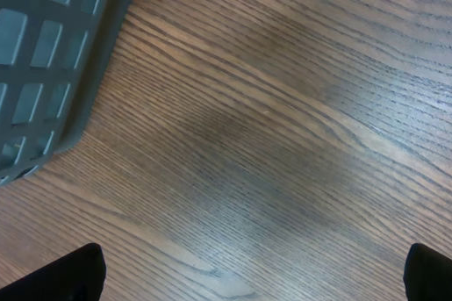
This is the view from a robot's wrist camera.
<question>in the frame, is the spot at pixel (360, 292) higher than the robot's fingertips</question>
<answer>No.</answer>
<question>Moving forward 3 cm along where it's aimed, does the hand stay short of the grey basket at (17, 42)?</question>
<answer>yes</answer>
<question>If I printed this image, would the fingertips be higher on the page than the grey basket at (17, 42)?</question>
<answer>No.</answer>
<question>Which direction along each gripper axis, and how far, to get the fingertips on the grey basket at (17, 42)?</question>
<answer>It's 4.4 in left, 2.5 in up and 3.0 in forward.</answer>
